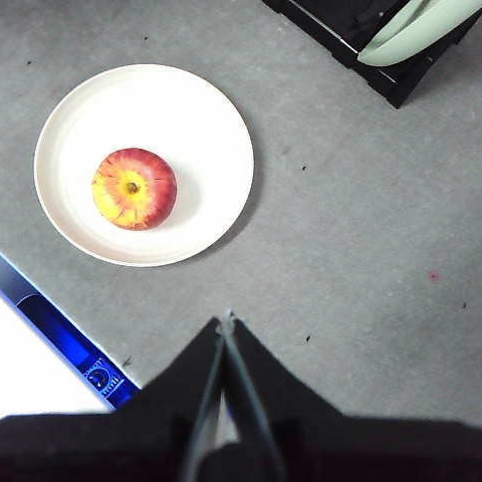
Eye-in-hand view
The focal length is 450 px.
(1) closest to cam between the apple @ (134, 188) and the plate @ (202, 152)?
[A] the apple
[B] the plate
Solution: A
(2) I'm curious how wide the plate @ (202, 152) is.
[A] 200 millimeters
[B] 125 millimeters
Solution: A
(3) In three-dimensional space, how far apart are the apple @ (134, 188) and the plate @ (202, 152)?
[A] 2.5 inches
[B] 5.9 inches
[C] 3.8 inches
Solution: C
